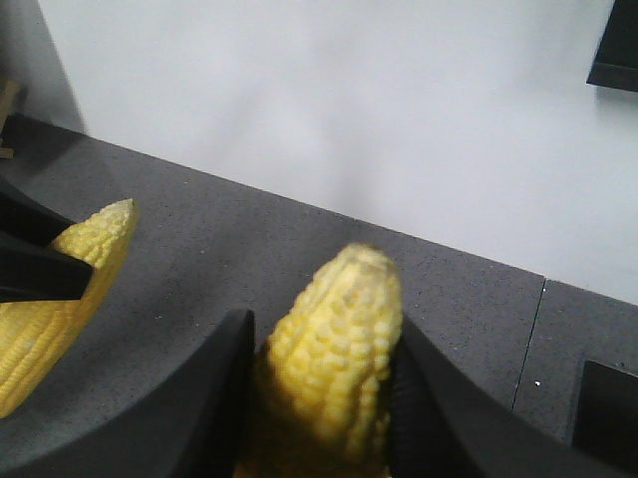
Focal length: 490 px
distance camera the surface at (87, 425) 54.4 cm
distance camera the surface at (170, 240) 73.9 cm
distance camera the surface at (185, 299) 65.9 cm
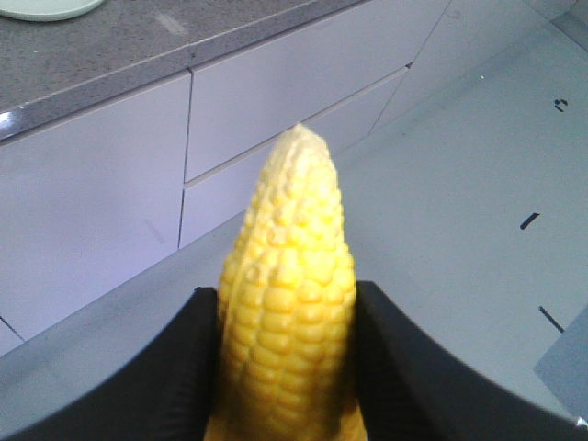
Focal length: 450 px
distance camera the surface at (349, 350) 11.1 cm
distance camera the surface at (174, 35) 60.1 cm
distance camera the surface at (530, 322) 148.7 cm
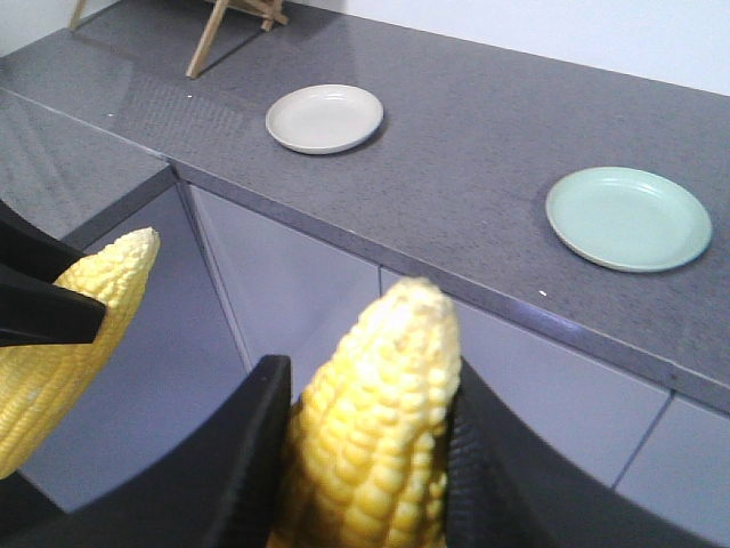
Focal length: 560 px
distance camera the surface at (710, 97) 94.6 cm
distance camera the surface at (510, 458) 8.0 cm
distance camera the surface at (412, 168) 86.4 cm
